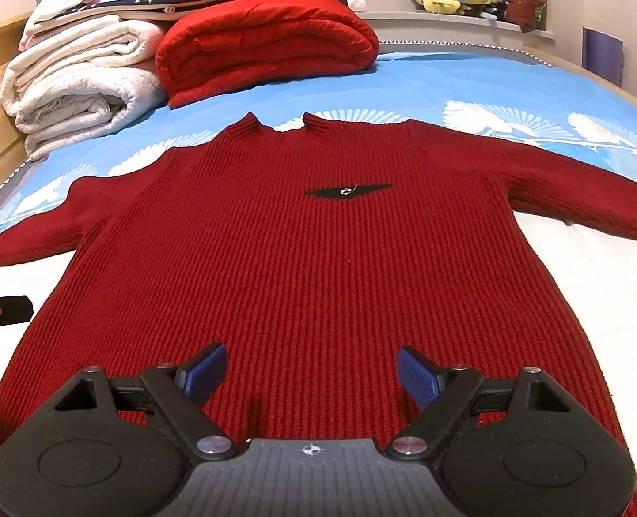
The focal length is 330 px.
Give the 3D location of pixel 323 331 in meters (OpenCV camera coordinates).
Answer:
(0.004, 0.050, 0.225)

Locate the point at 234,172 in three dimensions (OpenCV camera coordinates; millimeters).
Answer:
(-104, -109, 396)

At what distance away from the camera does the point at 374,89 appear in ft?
2.138

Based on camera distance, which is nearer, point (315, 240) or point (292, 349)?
point (292, 349)

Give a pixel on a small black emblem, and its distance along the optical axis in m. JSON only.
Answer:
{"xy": [348, 191], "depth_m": 0.340}

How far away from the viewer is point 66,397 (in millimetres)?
63

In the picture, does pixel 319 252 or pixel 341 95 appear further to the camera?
pixel 341 95

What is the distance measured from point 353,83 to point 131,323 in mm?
707

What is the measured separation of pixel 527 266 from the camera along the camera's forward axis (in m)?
0.231

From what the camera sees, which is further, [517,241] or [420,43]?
[420,43]

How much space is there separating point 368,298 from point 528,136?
0.440m

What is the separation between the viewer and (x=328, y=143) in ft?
1.379

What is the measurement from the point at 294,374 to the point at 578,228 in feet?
1.073

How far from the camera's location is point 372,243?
0.283 metres

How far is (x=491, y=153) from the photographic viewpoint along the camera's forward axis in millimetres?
358

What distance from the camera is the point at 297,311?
0.787 feet

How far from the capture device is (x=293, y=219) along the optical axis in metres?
0.317

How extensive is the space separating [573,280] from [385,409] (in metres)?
0.211
